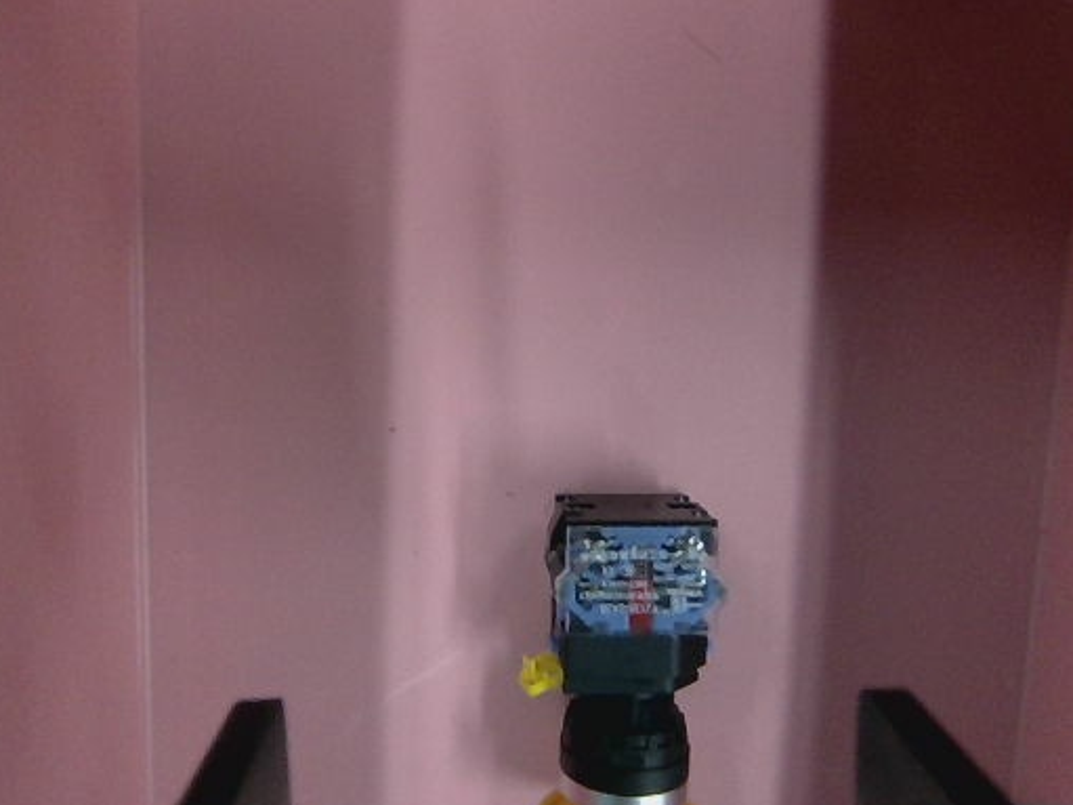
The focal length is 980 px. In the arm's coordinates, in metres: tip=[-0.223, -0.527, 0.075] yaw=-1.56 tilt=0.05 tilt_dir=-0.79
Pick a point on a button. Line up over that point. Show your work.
Button: at (635, 671)
Where the gripper would land: (547, 644)
Error right in the image ~ 0.017 m
Error up in the image ~ -0.004 m
Image right, in the arm's axes = (cos(yaw), sin(yaw)) = (cos(-1.56), sin(-1.56)) = (0.011, -1.000)
Image up, in the arm's axes = (-sin(yaw), cos(yaw)) = (1.000, 0.011)
Move = error right * image right + error up * image up = 0.017 * (0.011, -1.000) + (-0.004) * (1.000, 0.011) = (-0.004, -0.017) m
Goal = tip + move = (-0.223, -0.527) + (-0.004, -0.017) = (-0.227, -0.544) m
Distance to move = sqrt((-0.004)**2 + (-0.017)**2) = 0.017 m
Lined up before the move (within 0.02 m)? 0.017 < 0.02, so yes
